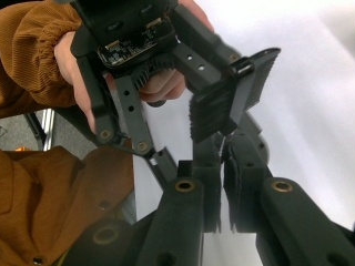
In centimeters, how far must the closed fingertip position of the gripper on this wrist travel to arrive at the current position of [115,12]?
9.5

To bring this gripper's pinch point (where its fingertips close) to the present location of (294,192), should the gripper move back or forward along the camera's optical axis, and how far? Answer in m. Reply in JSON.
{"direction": "back", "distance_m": 0.047}

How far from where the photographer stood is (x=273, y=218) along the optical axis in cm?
6.0

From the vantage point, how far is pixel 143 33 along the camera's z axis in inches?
6.07

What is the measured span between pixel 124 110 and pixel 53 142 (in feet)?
4.686

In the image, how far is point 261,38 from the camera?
31.1cm

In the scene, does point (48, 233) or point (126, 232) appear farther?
point (48, 233)

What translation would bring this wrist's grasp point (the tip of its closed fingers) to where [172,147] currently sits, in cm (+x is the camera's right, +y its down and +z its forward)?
(-2.3, 1.0, 17.5)

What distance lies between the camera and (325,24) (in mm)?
284

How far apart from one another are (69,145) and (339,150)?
135.4 centimetres

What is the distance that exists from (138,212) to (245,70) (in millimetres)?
231

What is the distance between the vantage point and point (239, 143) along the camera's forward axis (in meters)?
0.089

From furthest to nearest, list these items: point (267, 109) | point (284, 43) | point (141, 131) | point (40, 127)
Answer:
point (40, 127)
point (284, 43)
point (267, 109)
point (141, 131)

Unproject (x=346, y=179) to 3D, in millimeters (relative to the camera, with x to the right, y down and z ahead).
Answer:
(152, 42, 204)

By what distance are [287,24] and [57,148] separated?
1.430 feet

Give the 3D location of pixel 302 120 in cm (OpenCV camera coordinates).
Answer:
(13.1, -1.3, 24.3)

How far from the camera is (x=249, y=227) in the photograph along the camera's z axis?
0.079m

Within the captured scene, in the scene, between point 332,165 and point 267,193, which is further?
point 332,165

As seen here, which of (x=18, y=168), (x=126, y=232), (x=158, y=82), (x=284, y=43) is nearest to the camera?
(x=126, y=232)

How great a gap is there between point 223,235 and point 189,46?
0.171m

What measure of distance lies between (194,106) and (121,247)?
4.0 centimetres

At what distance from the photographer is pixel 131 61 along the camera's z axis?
0.502ft

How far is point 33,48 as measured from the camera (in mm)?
245

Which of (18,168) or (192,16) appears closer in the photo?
(192,16)

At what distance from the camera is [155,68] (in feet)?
0.542

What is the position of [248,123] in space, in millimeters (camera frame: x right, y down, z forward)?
(38, -5, 124)

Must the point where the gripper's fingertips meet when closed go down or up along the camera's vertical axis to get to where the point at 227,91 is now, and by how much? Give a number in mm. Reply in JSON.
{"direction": "up", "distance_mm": 19}
